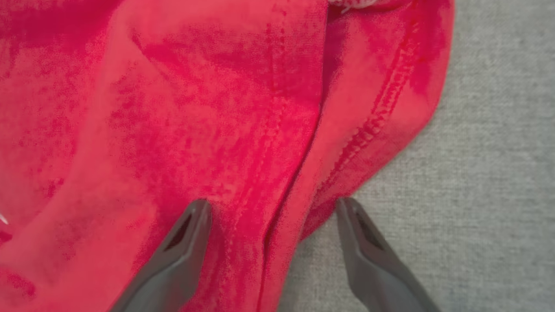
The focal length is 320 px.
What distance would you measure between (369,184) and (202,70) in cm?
6.9

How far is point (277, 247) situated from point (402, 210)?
0.130ft

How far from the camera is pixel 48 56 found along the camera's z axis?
4.99 inches

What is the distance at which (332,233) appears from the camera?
0.333 ft

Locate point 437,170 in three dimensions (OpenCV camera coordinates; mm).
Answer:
(48, 5, 99)

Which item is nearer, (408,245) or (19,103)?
(408,245)

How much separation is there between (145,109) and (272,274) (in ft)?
0.24

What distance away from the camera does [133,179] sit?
0.11 meters

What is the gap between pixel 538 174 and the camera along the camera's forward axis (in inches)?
3.65

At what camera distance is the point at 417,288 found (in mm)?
72

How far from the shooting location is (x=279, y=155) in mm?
104

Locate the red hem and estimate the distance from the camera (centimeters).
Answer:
(137,111), 11.4 centimeters

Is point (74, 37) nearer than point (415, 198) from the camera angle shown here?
No

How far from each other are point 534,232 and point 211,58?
4.40 inches

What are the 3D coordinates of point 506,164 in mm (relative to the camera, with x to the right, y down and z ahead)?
(67, 3, 95)

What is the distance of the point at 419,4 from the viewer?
10.9 centimetres

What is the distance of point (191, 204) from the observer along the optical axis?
99mm
